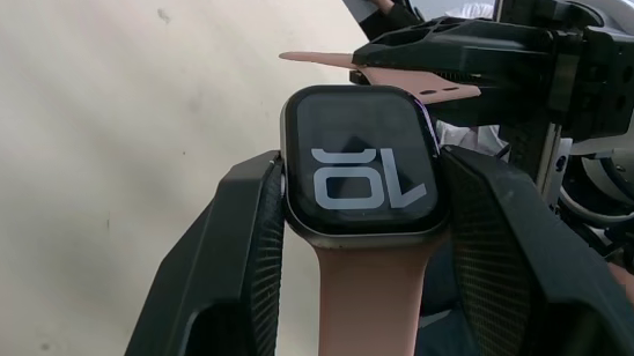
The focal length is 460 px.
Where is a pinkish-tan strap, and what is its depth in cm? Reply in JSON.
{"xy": [371, 286], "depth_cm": 9.5}
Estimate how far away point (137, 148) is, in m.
0.200
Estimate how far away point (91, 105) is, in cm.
19.0
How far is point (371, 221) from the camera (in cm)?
8.8
